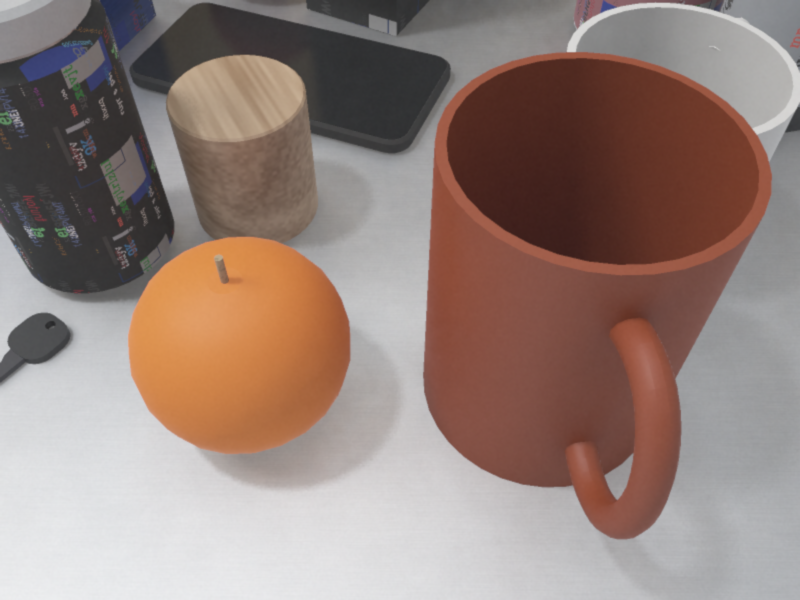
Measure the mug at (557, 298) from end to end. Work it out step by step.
Actual span ~ 13.7 cm
Edge pixels: (497, 476), (638, 60)
Apparent span = sqrt((638 - 497)**2 + (476 - 60)**2) = 439 px
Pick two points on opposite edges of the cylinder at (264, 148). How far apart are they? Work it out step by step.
Actual span ~ 5.0 cm
Edge pixels: (181, 158), (311, 143)
Apparent span = sqrt((311 - 181)**2 + (158 - 143)**2) = 131 px
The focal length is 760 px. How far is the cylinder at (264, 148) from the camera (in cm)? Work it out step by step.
Depth = focal length * actual span / apparent span = 760 * 5.0 / 131 = 29.0 cm
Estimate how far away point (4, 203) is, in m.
0.26
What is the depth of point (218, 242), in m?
0.24
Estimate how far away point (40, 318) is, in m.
0.29
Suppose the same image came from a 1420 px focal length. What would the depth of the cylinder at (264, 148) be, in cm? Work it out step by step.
Depth = focal length * actual span / apparent span = 1420 * 5.0 / 131 = 54.2 cm
